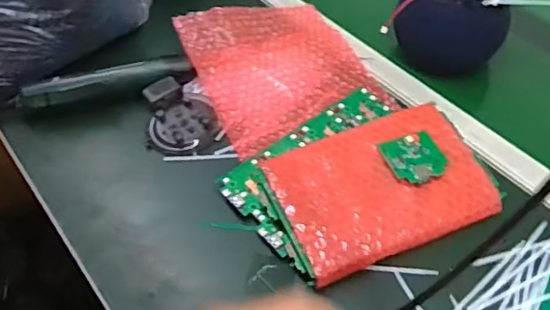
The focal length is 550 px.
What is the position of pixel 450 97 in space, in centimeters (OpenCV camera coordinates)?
(23.5, -7.7, 73.2)

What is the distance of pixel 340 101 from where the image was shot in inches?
25.08

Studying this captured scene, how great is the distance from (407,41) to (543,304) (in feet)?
1.218

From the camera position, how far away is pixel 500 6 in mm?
630

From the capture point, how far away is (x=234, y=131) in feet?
2.035

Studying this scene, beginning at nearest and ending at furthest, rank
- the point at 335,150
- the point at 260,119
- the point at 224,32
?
the point at 335,150, the point at 260,119, the point at 224,32

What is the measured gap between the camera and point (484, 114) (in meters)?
0.727

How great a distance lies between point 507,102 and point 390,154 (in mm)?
274

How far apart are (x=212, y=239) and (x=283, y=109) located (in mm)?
174

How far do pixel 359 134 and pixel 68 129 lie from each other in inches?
15.73

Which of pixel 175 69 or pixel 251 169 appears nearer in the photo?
pixel 251 169

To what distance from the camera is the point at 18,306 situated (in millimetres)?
1006

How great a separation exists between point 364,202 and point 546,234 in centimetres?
17.8

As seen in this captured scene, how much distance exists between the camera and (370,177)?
529 mm

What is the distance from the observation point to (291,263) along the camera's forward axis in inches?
20.21

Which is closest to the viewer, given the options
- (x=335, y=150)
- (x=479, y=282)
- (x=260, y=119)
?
(x=479, y=282)

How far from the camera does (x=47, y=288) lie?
104.0cm

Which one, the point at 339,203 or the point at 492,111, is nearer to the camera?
the point at 339,203

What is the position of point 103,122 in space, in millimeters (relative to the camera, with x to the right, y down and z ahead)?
(-241, -46, 771)

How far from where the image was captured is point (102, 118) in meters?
0.769

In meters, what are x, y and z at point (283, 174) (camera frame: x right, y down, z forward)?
(0.008, 0.019, 0.527)

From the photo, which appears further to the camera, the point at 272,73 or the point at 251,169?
the point at 272,73

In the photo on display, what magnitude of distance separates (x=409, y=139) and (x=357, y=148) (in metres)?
0.053
